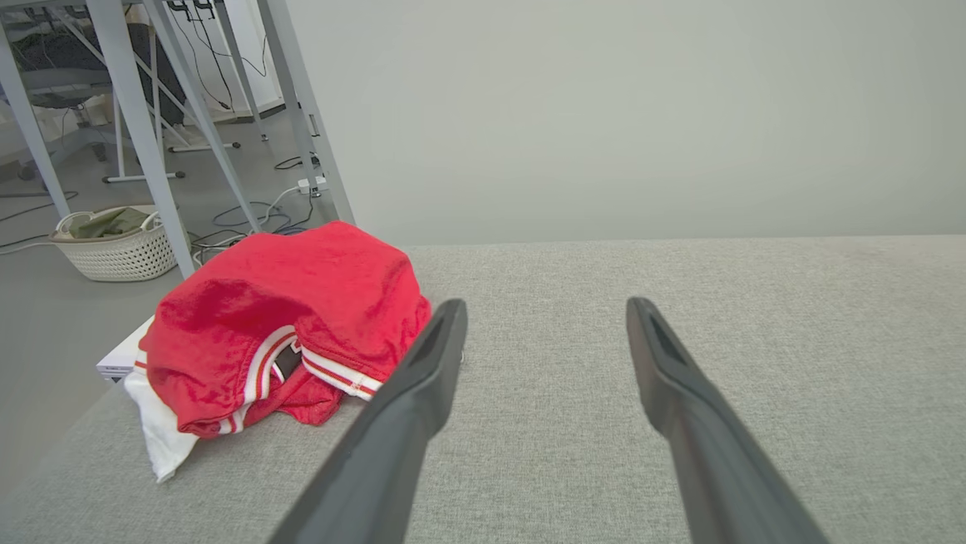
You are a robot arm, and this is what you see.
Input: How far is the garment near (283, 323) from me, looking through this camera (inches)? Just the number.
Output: 10.9
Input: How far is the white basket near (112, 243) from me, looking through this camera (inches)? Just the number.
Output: 39.6
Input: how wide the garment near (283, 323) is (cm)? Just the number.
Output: 13.3
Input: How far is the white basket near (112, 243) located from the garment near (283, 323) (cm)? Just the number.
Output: 117.8
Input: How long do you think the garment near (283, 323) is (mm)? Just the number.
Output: 231
